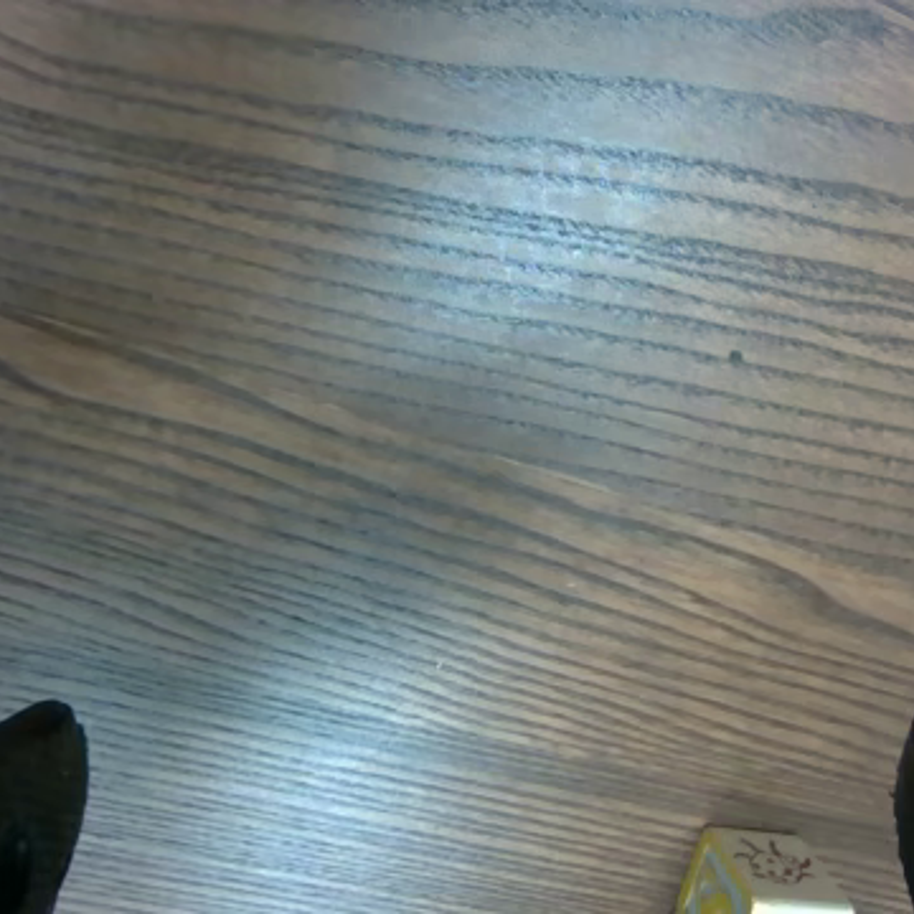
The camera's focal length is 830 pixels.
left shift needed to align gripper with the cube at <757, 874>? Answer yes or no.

No.

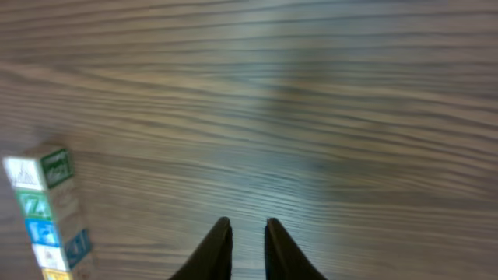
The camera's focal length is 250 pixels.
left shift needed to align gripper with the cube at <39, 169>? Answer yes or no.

Yes.

